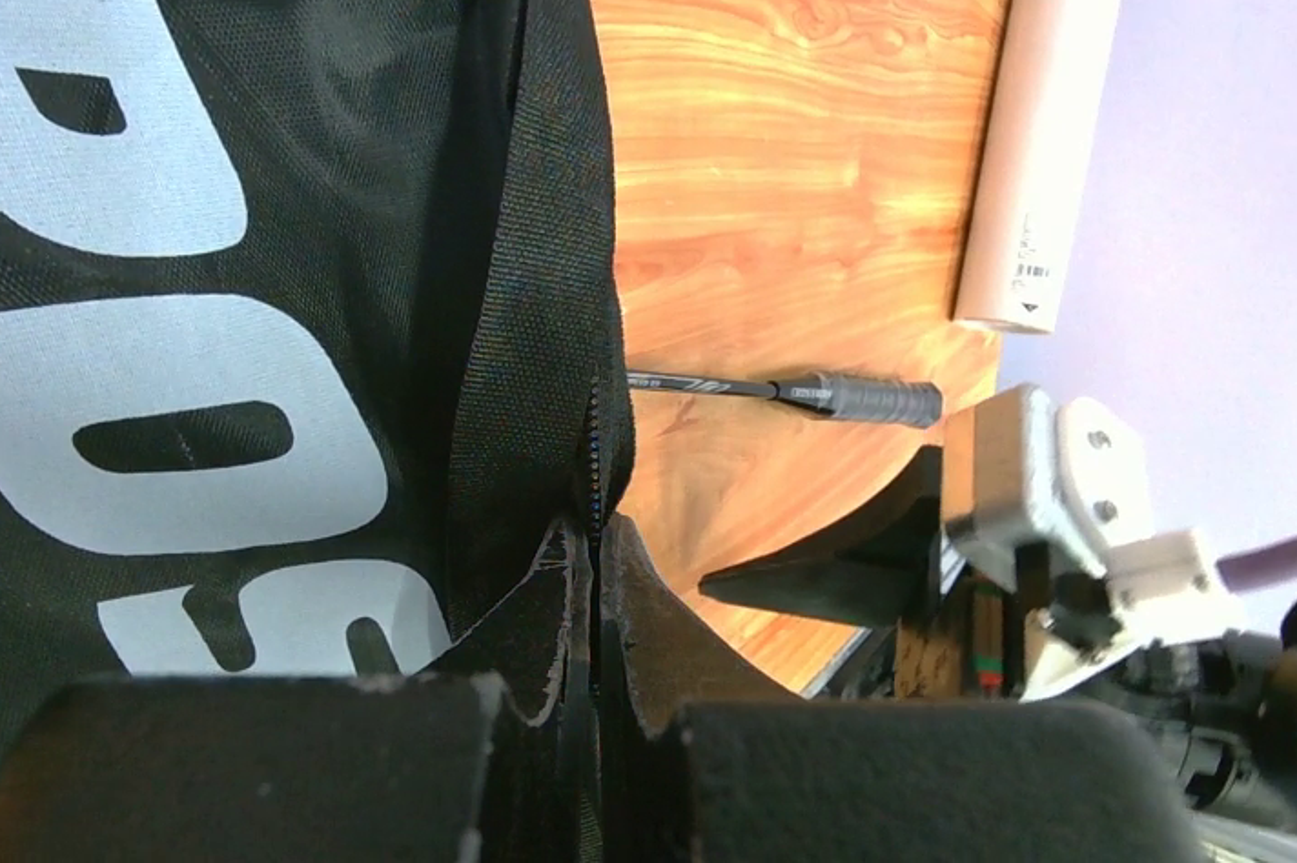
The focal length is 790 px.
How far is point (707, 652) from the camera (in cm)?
8.3
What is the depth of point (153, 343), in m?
0.16
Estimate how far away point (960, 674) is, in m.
0.21
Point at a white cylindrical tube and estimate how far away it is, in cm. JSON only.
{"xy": [1057, 42], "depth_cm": 51.8}
